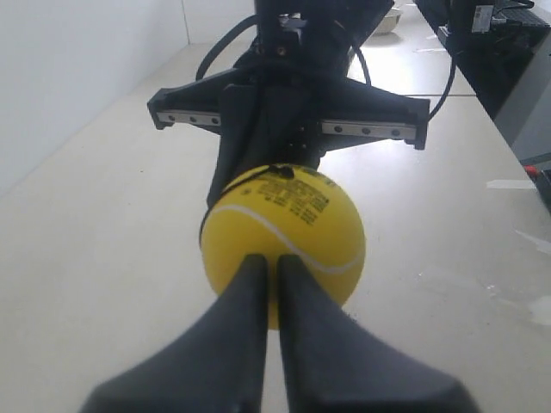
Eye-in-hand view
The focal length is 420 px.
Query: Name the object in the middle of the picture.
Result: It is a yellow ball with a curved white line and dark printing on it.
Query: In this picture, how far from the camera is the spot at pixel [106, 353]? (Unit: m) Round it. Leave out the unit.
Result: 0.36
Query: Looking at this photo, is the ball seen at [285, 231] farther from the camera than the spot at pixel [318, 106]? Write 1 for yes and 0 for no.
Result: 0
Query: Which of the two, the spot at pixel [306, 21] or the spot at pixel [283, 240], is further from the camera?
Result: spot at pixel [306, 21]
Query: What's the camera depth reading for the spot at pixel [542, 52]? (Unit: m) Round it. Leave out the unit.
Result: 1.10
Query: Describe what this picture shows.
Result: A yellow ball with a white line sits above a pale surface against a black mechanical arm with cables, with blurry dark gripper fingers in the foreground.
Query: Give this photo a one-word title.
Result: Ball
